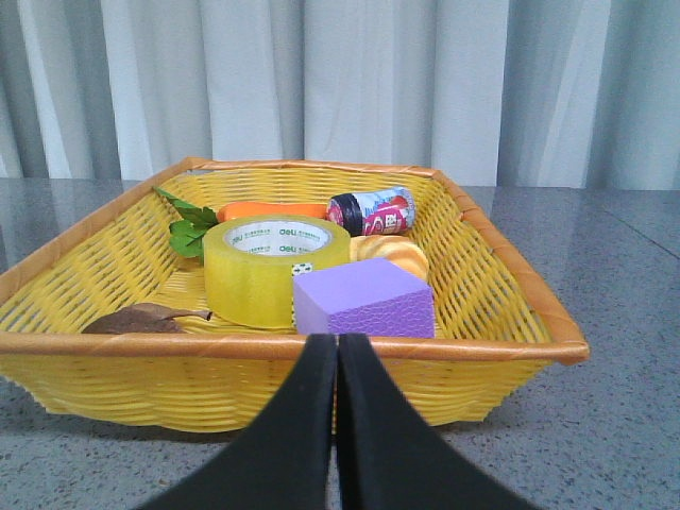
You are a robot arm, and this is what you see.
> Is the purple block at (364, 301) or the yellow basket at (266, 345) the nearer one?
yellow basket
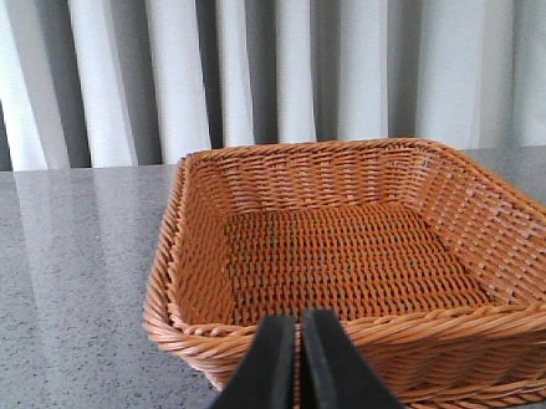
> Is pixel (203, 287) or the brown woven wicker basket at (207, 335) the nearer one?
brown woven wicker basket at (207, 335)
